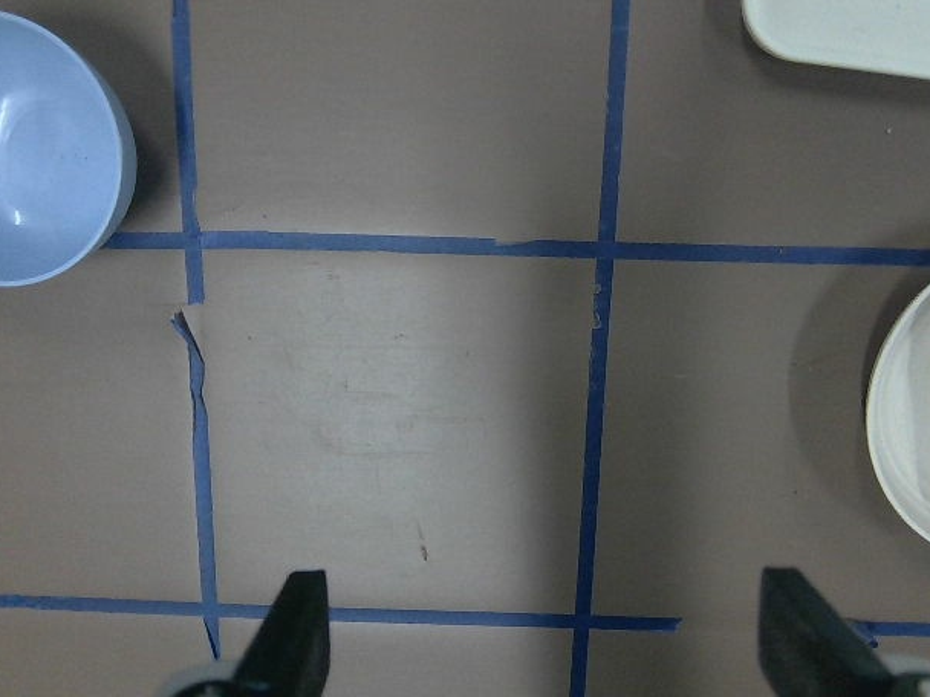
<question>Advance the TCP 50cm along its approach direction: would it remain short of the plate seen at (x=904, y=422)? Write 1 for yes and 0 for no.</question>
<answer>0</answer>
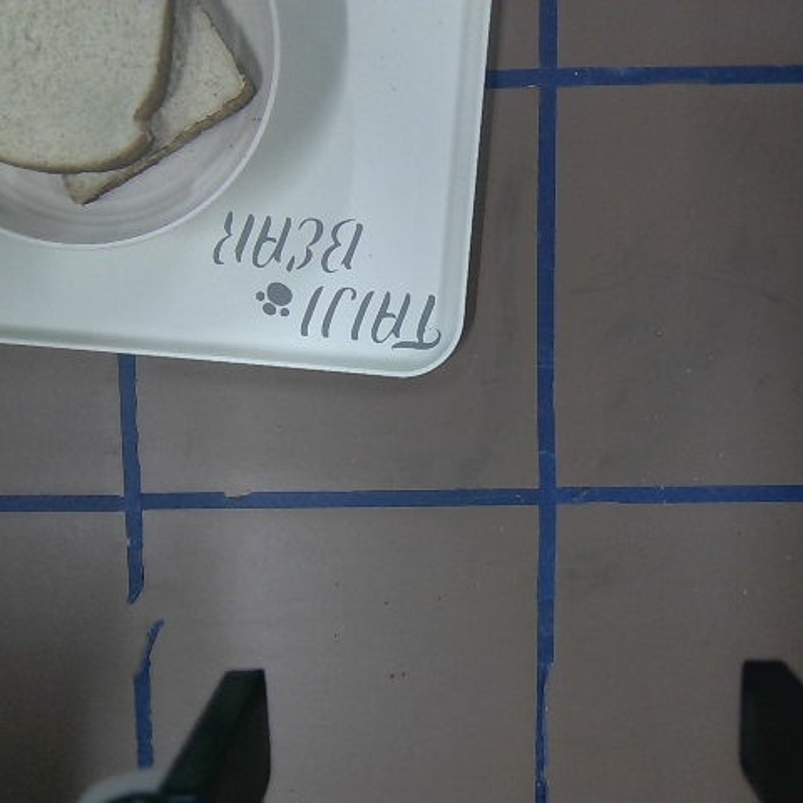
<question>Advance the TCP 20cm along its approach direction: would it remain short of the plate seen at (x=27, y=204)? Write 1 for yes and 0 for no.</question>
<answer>1</answer>
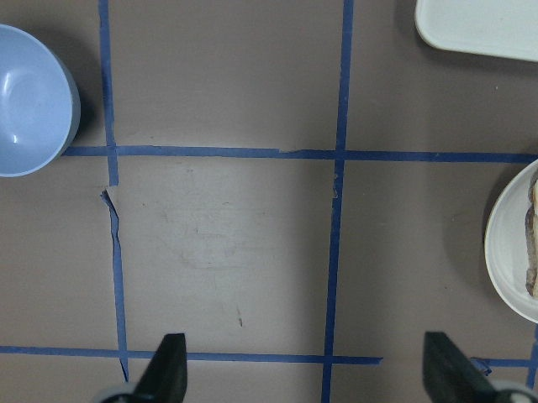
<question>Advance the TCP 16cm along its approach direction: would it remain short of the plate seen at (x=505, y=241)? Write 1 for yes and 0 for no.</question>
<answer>1</answer>
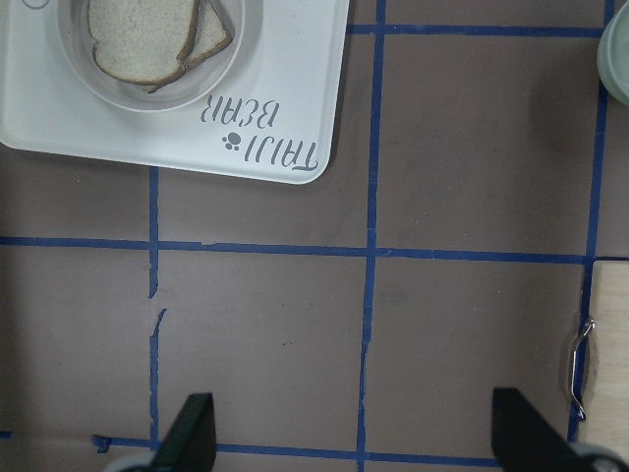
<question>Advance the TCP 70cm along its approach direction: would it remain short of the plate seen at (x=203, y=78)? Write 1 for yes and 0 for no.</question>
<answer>0</answer>
